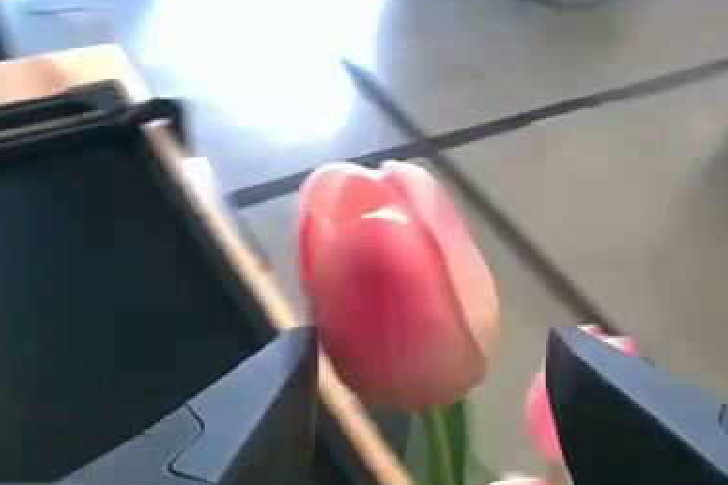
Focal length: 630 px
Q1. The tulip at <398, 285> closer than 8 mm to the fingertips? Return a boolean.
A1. False

